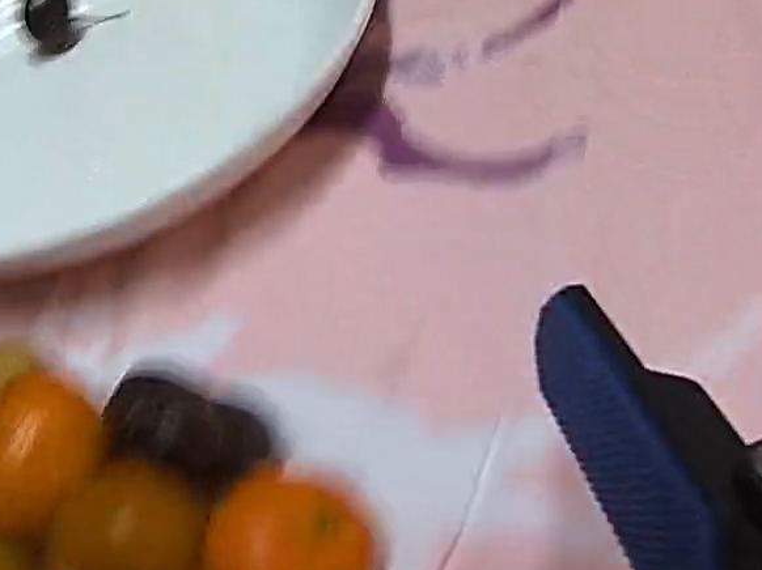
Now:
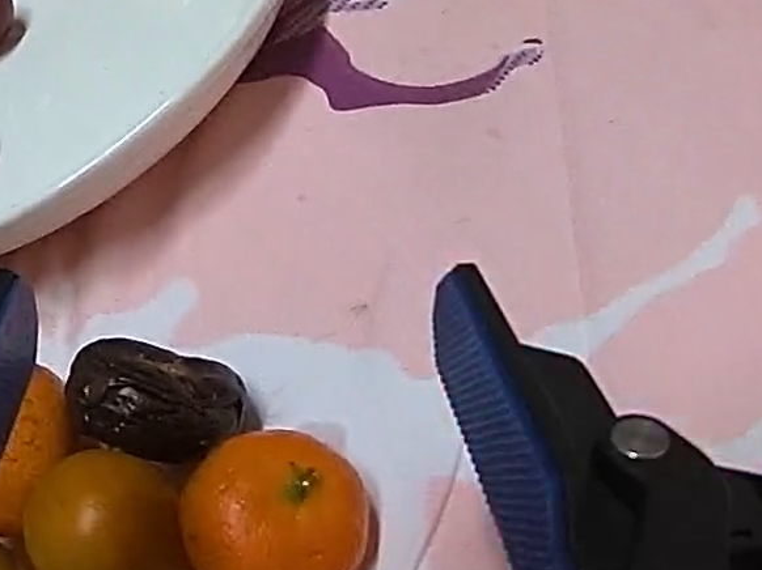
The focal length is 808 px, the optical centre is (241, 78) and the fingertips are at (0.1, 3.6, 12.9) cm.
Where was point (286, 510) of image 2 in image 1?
[309, 539]
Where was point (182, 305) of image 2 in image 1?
[222, 339]
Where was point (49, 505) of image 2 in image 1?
[79, 515]
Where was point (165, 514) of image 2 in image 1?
[191, 533]
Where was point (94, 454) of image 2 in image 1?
[130, 470]
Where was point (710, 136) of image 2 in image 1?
[733, 238]
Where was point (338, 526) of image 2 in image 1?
[353, 559]
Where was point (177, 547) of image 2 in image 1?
[197, 565]
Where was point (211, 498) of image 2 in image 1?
[238, 523]
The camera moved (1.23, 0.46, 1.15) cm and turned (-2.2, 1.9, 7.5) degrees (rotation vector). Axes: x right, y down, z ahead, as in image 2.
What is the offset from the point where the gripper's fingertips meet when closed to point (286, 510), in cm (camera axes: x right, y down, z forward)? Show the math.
In image 1: (309, 539)
Lens distortion: too large to triangulate
Estimated depth ≈ 13.3 cm
Right of the camera ≈ 0.8 cm
Down from the camera ≈ 7.9 cm
Offset = (right, down, depth) − fingertips = (0.8, 7.9, 13.3) − (0.1, 3.6, 12.9) = (0.7, 4.3, 0.4) cm
Would closing now pinch that exact spot? no
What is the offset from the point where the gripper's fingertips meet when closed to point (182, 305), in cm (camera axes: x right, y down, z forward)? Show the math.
In image 1: (222, 339)
Lens distortion: small
Corrected for the turn = (222, 339) rotated by (2.2, -1.9, -7.5) degrees = (227, 307)
Shift in x = 227 − 182 = 45 px
Pixels from centre = 227 − 241 = -14 px
Depth = (focal length × move right − pixels from centre × move ahead) ÷ shift = (808 × 1.23 − (-14) × 1.15) ÷ 45 = (993.84 − (-16.1)) ÷ 45 = 1009.94 ÷ 45 = 22.4 cm
Right of the camera ≈ -1.7 cm
Down from the camera ≈ 6.5 cm
Offset = (right, down, depth) − fingertips = (-1.7, 6.5, 22.4) − (0.1, 3.6, 12.9) = (-1.8, 2.9, 9.5) cm
Would closing now pinch that exact spot? no
